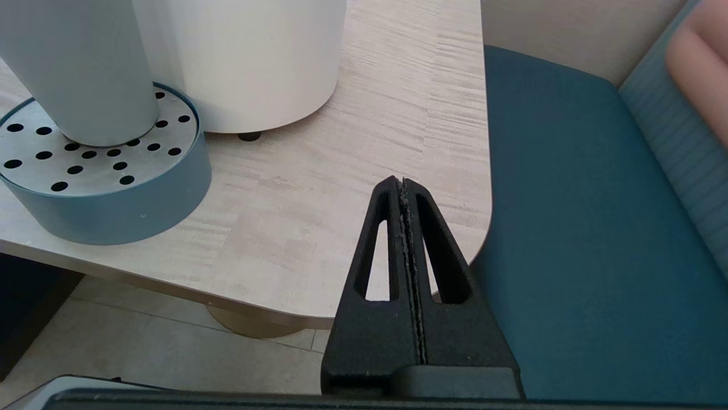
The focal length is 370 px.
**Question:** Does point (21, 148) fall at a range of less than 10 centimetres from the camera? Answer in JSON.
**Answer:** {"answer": false}

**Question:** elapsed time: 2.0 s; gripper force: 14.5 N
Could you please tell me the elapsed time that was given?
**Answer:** The elapsed time given is 2.0 s.

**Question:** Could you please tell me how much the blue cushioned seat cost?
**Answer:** I'm sorry, but the price of the seat can't be told from this photo.

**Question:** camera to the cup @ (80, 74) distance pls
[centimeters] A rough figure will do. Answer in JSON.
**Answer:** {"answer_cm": 19}

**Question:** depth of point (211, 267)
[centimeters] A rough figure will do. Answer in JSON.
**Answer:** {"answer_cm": 23}

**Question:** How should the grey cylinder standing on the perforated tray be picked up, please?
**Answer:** It would be best to grip it gently around its sides and lift it straight up so that the tray beneath isn't disturbed.

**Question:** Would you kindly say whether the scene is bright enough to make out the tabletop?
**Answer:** Yes, the lighting is bright enough to see the pale tabletop clearly.

